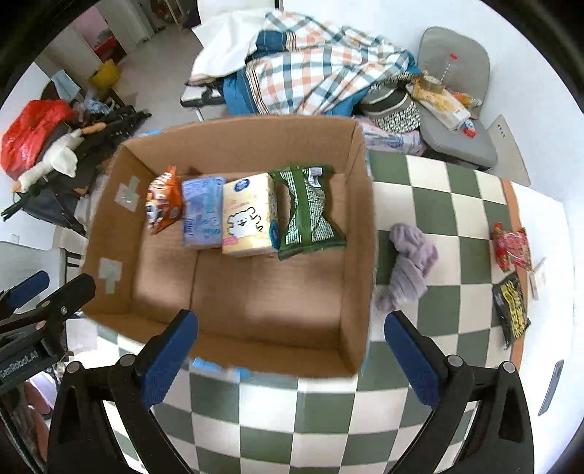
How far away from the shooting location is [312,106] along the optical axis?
0.663 m

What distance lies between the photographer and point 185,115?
4.250 feet

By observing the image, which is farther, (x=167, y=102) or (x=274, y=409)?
(x=167, y=102)

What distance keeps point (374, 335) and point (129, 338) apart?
0.284 metres

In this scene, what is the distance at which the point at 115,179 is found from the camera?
0.789ft

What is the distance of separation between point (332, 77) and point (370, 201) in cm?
66.1

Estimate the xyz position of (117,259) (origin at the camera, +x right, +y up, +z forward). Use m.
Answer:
(-0.255, -0.017, 0.261)

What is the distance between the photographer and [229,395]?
0.257 m

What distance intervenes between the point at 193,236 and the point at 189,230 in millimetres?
11

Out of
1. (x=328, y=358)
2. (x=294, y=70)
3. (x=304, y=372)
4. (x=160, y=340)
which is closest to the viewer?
(x=160, y=340)

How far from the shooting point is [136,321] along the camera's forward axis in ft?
0.796

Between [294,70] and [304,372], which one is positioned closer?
[304,372]

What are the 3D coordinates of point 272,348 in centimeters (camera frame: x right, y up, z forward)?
(-2.1, -11.5, 23.9)

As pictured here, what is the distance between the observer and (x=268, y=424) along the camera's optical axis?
0.243m

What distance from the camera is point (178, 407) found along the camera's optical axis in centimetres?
25.5

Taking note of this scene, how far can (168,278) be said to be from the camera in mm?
290

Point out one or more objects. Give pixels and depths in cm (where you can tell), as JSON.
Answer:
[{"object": "green bag", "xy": [310, 209], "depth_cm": 24.5}, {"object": "lilac cloth", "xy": [408, 265], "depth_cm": 23.8}, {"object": "blue pack", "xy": [202, 213], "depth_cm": 27.0}, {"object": "checked cloth", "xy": [438, 204], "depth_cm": 28.9}, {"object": "red packet", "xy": [511, 246]}, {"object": "box", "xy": [360, 233], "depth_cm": 21.2}]

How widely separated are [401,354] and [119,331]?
0.252m
